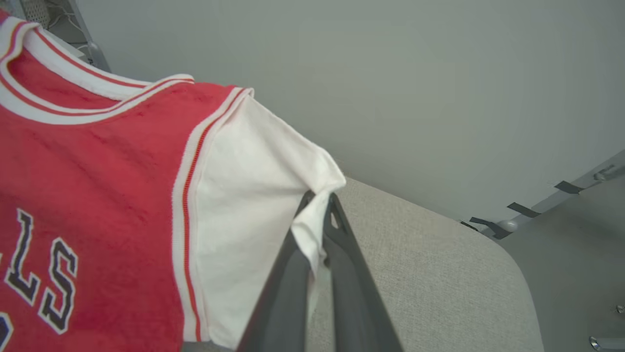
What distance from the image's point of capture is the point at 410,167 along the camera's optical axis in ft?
1.77

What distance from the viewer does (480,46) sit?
337 mm

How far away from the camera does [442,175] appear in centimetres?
52.1

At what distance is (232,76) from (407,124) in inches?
15.56

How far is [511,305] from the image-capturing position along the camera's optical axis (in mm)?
288

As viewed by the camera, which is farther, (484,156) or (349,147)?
(349,147)

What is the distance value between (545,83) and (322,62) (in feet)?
1.15

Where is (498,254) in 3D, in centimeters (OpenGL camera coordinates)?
(27.6, -11.7, -34.6)

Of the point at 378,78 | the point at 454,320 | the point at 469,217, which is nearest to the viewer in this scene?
the point at 454,320

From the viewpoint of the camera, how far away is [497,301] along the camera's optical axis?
0.28m

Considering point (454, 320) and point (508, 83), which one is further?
point (508, 83)

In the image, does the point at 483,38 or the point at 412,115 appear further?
the point at 412,115

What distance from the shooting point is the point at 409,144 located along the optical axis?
498mm

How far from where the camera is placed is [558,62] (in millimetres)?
314

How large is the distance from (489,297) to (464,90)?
12.13 inches

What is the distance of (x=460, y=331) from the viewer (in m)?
0.25

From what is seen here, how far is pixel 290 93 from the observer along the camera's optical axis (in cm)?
51.6

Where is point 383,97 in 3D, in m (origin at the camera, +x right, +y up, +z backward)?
(0.134, 0.146, -0.447)

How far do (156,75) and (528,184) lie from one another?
90.8cm

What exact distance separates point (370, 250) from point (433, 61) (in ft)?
1.02

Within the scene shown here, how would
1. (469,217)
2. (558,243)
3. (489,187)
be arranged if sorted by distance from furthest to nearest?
(558,243) > (469,217) > (489,187)

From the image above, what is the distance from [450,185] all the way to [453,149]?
0.328 ft

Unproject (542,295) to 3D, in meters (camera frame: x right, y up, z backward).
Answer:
(0.791, -0.411, -0.780)
